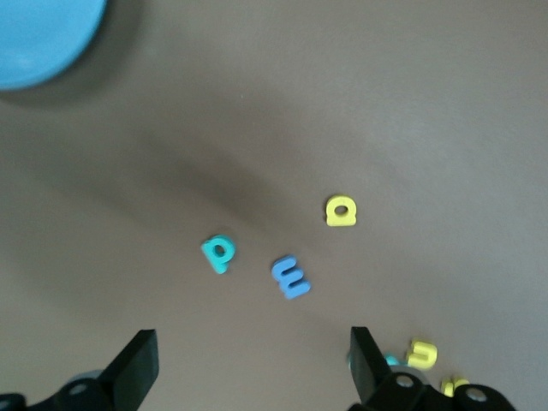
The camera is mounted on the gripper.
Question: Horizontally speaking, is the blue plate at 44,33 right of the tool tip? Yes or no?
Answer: No.

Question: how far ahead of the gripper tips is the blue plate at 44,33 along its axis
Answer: Around 9.9 cm to go.

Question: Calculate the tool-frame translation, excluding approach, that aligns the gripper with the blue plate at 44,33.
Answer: The gripper should go 16.3 cm to the left and 18.6 cm up.

